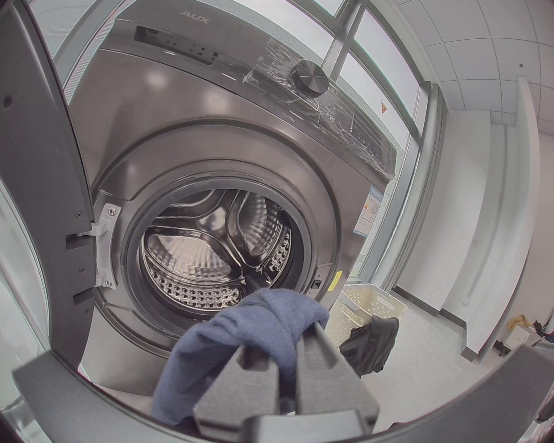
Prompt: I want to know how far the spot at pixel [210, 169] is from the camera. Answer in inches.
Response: 8.4

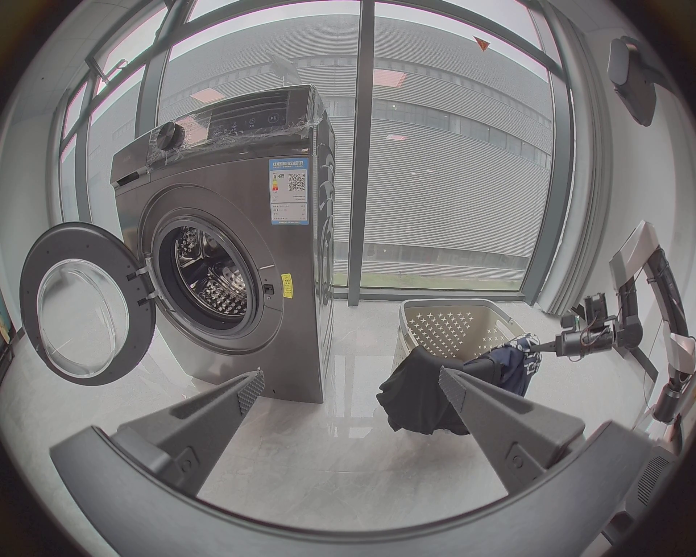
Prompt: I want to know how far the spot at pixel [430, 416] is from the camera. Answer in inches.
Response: 14.5

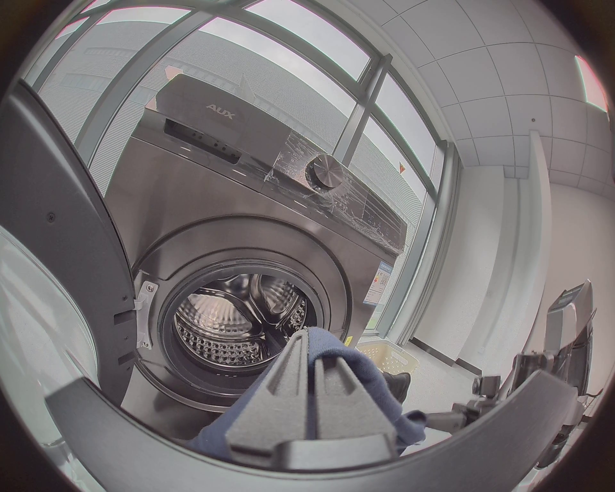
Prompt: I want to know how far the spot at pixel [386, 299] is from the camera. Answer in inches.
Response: 73.5

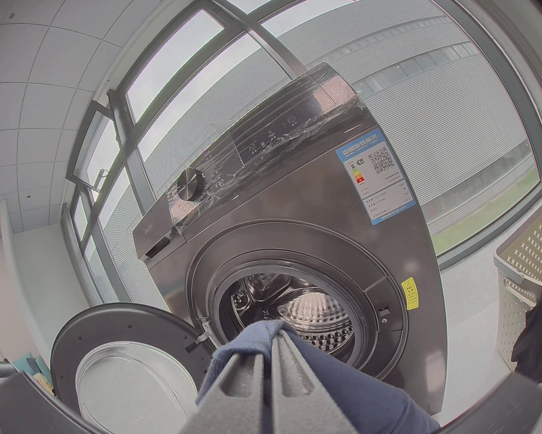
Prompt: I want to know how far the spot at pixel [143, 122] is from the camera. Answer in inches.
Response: 54.4

